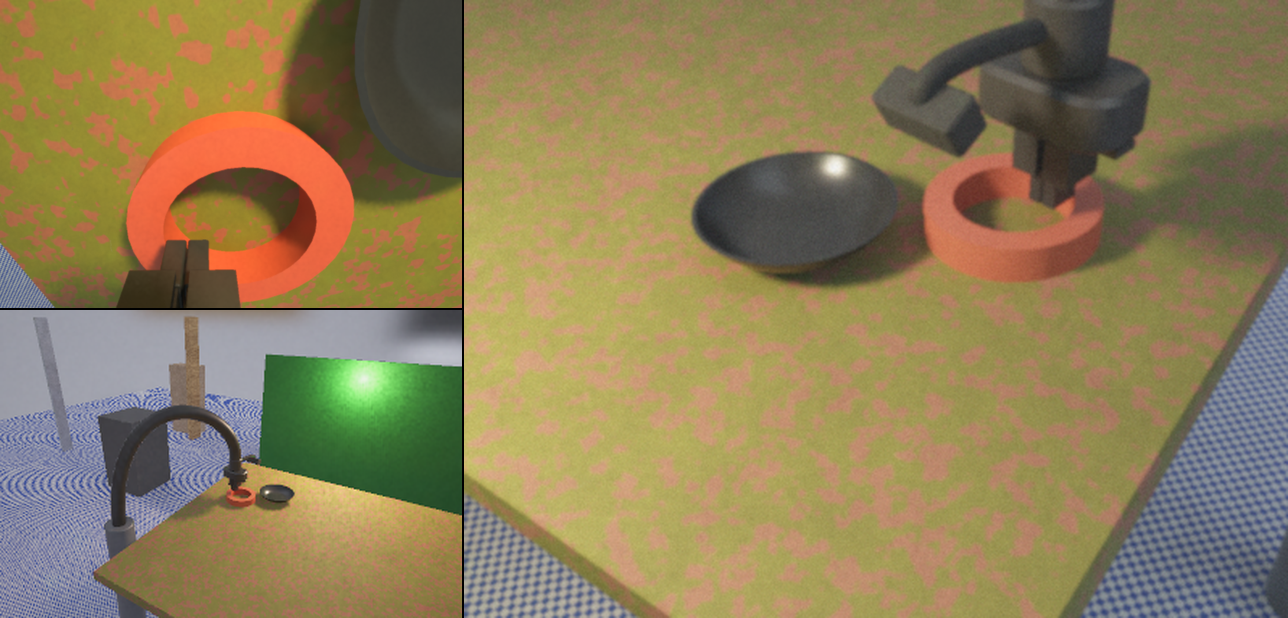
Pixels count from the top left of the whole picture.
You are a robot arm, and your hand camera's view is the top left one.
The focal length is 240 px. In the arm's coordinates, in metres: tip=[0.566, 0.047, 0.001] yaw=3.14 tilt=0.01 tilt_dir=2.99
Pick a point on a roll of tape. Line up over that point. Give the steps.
Roll of tape: at (251, 149)
Where the gripper would land: (192, 212)
Error right in the picture ≈ 0.027 m
Error up in the picture ≈ 0.051 m
Picture right, in the arm's axes = (cos(yaw), sin(yaw)) = (cos(3.14), sin(3.14)) = (-1.000, 0.002)
Picture up, in the arm's axes = (-sin(yaw), cos(yaw)) = (-0.002, -1.000)
Move = error right * picture right + error up * picture up = 0.027 * (-1.000, 0.002) + 0.051 * (-0.002, -1.000) = (-0.027, -0.051) m
Target = tip + move = (0.566, 0.047) + (-0.027, -0.051) = (0.539, -0.004) m
Distance to move = sqrt((-0.027)^2 + (-0.051)^2) = 0.058 m
Lined up already (within 0.02 m)? 0.058 >= 0.02, so no
